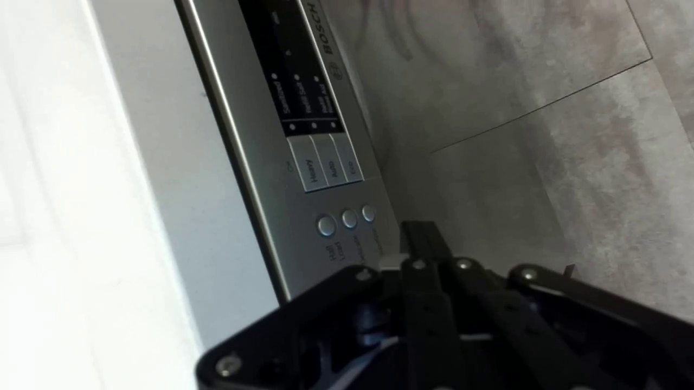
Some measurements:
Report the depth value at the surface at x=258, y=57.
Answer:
20.1 cm
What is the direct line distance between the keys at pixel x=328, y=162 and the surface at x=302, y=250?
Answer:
5.2 cm
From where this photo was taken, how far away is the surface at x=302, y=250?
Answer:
18.5 cm
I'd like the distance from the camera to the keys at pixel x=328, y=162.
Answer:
21.3 cm
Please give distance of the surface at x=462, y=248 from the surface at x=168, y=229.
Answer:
91.3 cm
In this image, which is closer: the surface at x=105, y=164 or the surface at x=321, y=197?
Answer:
the surface at x=105, y=164
